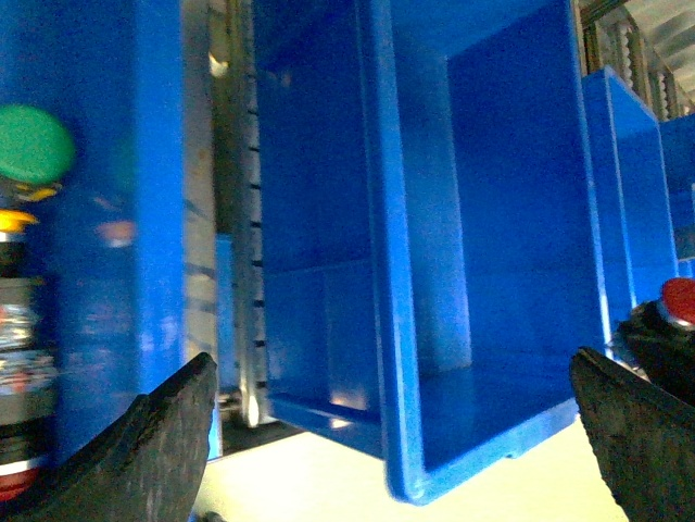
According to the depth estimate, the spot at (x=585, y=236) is 455 mm from the camera.
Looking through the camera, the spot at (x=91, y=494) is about 60 mm away.
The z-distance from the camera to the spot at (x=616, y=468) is 81 mm.
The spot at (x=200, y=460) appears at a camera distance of 87 mm.
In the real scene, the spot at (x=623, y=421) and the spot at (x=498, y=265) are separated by 465 mm, point to point.
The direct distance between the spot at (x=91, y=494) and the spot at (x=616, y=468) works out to 90 mm.
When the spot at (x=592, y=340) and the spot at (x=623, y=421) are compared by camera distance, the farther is the spot at (x=592, y=340).
